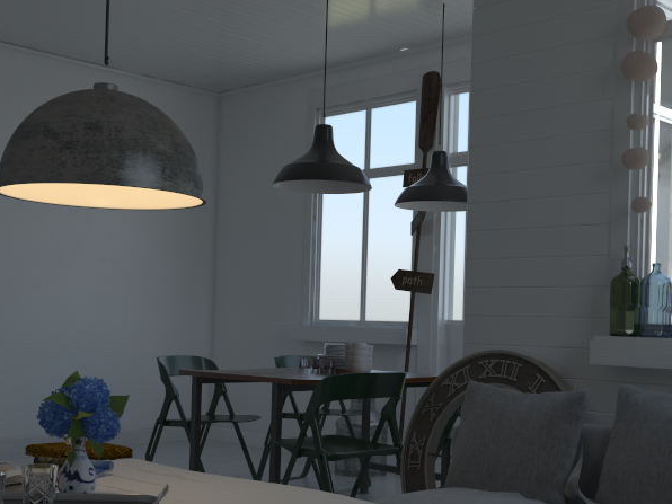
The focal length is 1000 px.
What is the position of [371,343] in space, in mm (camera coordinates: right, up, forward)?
(312, -803, 8739)

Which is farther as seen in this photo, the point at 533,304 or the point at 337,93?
the point at 337,93

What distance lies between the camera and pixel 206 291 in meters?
10.6

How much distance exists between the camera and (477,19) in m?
5.37

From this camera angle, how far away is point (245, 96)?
10509mm

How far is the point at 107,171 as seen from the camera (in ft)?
8.78

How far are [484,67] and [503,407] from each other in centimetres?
191

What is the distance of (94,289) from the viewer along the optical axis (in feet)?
31.8

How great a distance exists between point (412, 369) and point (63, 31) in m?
4.15

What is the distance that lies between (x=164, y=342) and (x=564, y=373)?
6.12 m

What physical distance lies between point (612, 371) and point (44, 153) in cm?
294

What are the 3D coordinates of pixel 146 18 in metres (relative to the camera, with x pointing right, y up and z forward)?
(-1.53, 1.88, 8.27)

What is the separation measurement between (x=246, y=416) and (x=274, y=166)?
12.3 feet

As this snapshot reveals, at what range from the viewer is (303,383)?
5.64m

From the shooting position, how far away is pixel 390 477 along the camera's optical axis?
26.6ft

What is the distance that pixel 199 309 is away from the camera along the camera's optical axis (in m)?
10.5

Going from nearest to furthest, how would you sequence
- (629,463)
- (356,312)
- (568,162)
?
(629,463), (568,162), (356,312)

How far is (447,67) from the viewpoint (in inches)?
337

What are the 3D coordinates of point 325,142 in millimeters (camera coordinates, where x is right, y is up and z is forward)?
(-68, 701, 6509)

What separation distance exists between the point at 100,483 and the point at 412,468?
242cm

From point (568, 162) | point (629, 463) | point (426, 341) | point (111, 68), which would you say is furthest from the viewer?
point (111, 68)

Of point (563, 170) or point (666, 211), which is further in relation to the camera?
point (563, 170)
